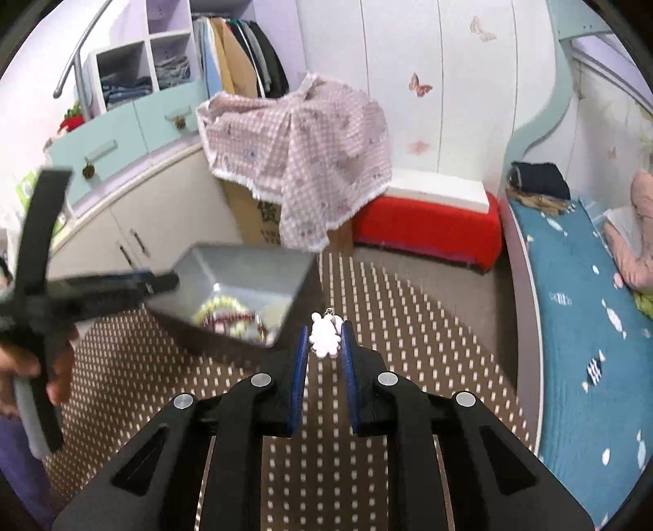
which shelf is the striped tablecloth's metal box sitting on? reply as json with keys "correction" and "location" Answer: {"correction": "the cloth under the box is dotted, not striped", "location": "on the table, not a shelf"}
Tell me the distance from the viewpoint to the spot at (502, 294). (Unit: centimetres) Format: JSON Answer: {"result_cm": 106.2}
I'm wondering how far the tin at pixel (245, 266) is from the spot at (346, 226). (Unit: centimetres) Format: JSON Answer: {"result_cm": 105.6}
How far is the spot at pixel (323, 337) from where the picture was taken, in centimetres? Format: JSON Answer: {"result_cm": 12.7}
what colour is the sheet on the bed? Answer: the bed sheet is teal blue.
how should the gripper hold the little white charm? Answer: pinch it gently by its sides
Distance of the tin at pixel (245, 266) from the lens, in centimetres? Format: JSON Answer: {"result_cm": 25.3}
